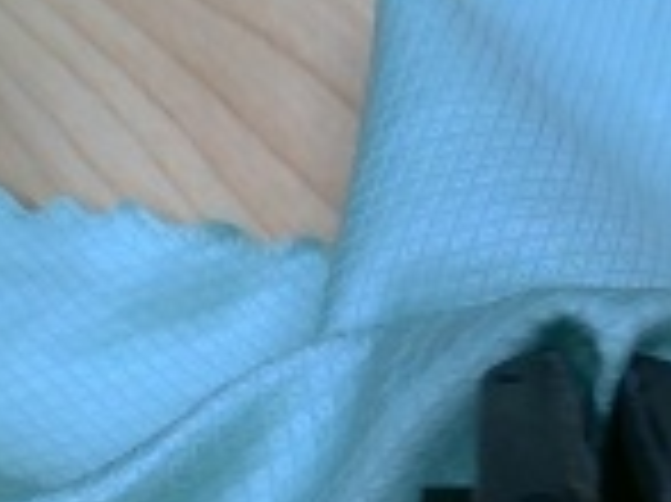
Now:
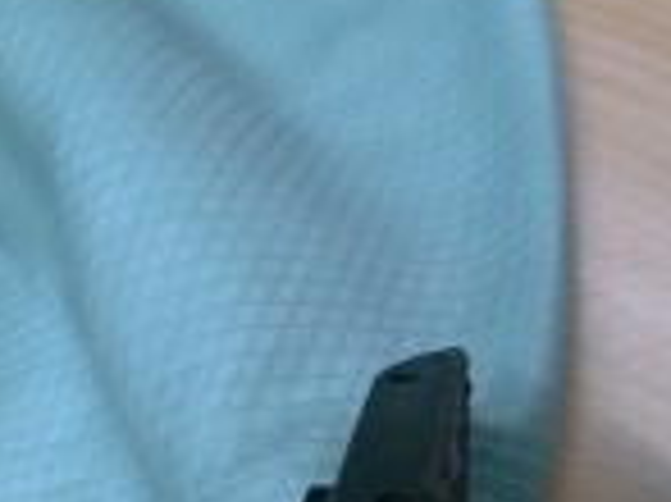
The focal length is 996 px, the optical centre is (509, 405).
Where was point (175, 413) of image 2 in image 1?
out of view
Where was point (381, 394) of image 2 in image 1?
on the gripper
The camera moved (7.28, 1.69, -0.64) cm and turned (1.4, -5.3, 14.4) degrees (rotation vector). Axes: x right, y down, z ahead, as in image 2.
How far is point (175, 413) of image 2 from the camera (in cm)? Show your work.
Same point in image 1: out of view, so can't triangulate
Depth by eye ≈ 11.1 cm
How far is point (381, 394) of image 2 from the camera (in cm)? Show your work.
Same point in image 1: it moves with the camera, so can't triangulate
Depth by eye ≈ 9.1 cm
